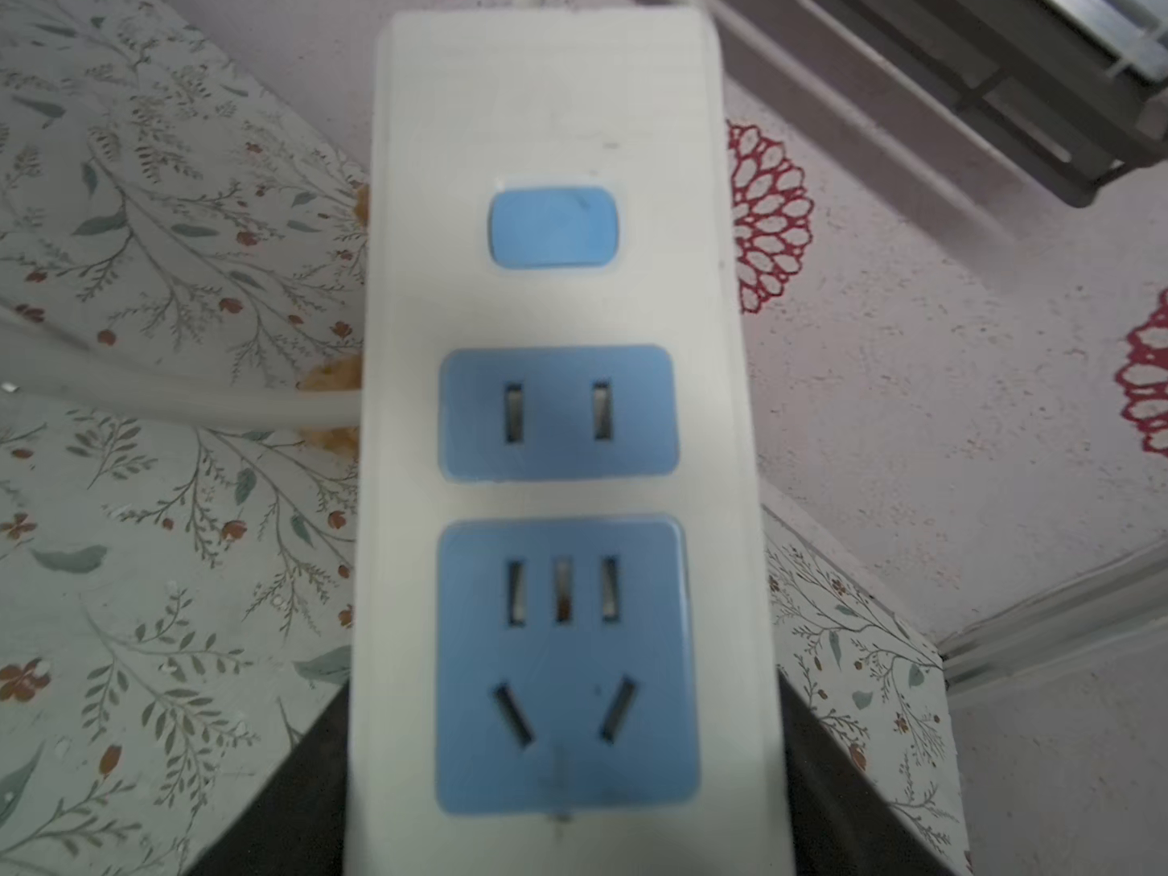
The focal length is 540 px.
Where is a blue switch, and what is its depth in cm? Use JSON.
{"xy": [557, 224], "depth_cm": 8.7}
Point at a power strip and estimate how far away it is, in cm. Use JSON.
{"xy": [568, 428], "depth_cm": 7.8}
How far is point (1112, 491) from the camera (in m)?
0.454
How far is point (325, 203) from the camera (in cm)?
51.7
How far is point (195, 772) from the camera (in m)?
0.237
